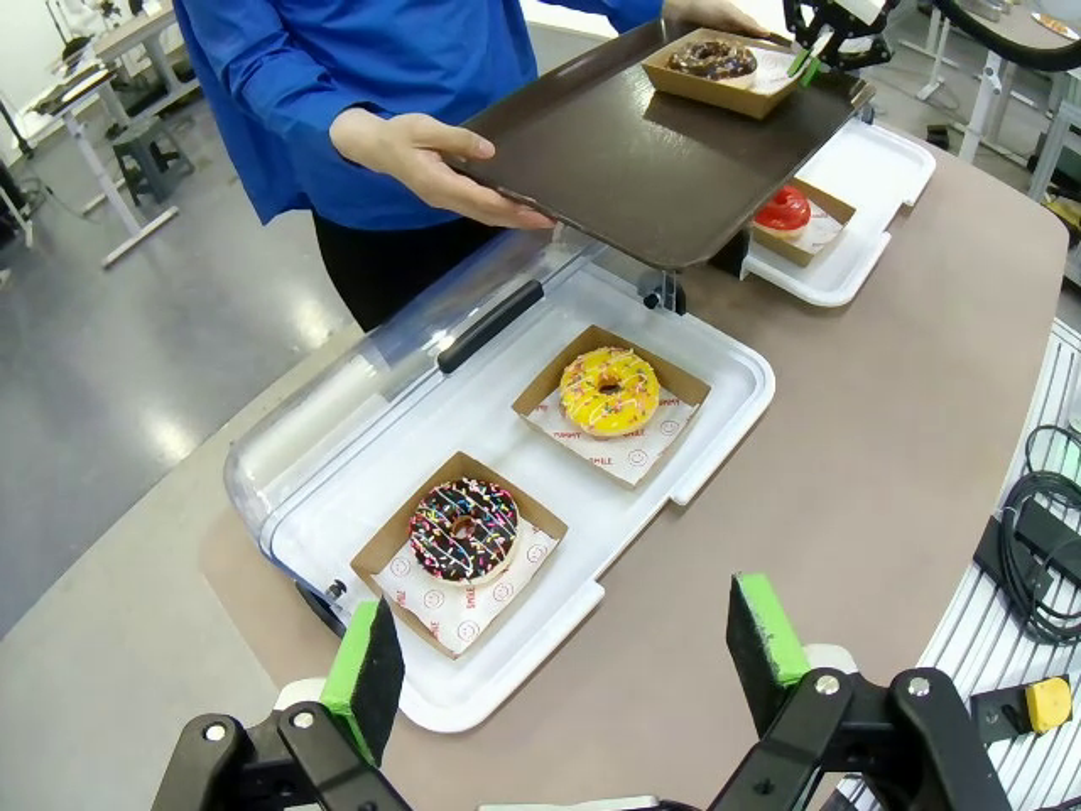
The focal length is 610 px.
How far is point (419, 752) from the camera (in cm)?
43.3
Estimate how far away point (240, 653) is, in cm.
135.1
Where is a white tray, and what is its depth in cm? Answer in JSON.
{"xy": [460, 413], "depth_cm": 60.4}
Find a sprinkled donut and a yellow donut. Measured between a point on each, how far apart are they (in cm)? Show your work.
Sprinkled donut: pixel (463, 524), depth ≈ 49.8 cm
Yellow donut: pixel (610, 389), depth ≈ 57.8 cm
Gap in the image plane ≈ 17.3 cm
Depth gap = 57.8 − 49.8 = 8.0 cm
Straight-line distance = √(gap in the image plane² + depth gap²) = √(17.3² + 8.0²) = 19.1 cm
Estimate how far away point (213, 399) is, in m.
1.886
